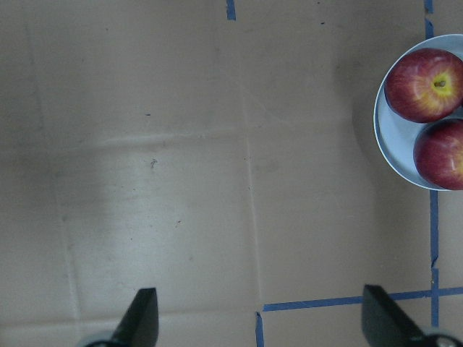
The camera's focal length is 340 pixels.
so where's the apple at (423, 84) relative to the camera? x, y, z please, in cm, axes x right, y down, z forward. (19.4, -9.1, 33.9)
